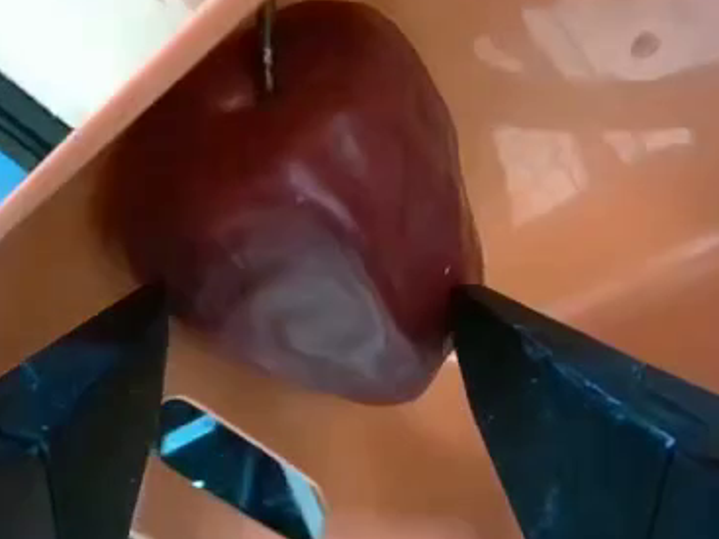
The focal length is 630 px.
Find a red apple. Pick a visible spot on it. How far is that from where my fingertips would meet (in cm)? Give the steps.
Where the fingertips would meet: pixel (331, 324), depth: about 10.9 cm
Red apple: pixel (300, 234), depth: about 9.4 cm
Ahead = object depth - fingertip depth = 9.4 - 10.9 = -1.5 cm
Right of the fingertips: about -0.6 cm
Down from the fingertips: about -1.6 cm
Distance = sqrt(ahead^2 + right^2 + down^2) = sqrt((-1.5)^2 + (-0.6)^2 + (-1.6)^2) = 2.3 cm
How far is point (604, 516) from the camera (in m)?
0.070
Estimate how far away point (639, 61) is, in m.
0.126
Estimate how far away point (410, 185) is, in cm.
10.0
